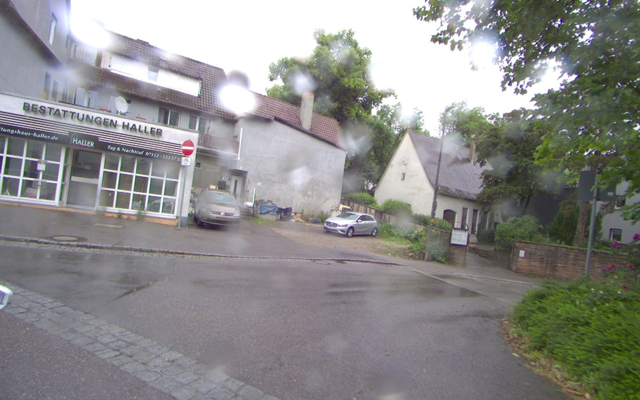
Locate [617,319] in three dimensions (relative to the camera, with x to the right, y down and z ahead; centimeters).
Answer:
(363, 130, 403)

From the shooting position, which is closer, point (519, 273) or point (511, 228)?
point (519, 273)

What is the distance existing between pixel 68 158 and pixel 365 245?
531 inches

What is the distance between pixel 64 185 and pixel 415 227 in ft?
59.4

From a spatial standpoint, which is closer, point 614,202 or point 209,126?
point 614,202

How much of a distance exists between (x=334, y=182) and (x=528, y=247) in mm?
14656

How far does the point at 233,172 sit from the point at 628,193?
76.2ft

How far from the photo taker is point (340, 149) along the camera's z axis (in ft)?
91.9

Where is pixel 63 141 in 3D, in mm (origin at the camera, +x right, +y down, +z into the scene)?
(-9026, -2279, 11493)

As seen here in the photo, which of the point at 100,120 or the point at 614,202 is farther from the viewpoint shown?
the point at 100,120

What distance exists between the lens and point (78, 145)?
11674 mm

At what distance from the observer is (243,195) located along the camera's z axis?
25055 millimetres

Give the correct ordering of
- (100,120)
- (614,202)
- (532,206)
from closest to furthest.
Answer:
(614,202)
(100,120)
(532,206)

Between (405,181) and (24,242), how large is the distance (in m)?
30.4

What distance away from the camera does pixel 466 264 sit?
18.8 meters

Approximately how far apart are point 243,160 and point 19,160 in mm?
13554

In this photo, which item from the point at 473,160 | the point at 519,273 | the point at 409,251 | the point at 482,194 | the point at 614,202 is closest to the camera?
the point at 614,202

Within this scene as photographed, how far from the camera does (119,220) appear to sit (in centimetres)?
1208

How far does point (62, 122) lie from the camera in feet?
39.4

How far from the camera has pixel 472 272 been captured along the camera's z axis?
16319 mm

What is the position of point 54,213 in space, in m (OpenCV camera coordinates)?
(-9.18, 0.14, 11.32)

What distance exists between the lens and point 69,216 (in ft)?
36.5

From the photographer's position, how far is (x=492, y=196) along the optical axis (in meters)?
27.9
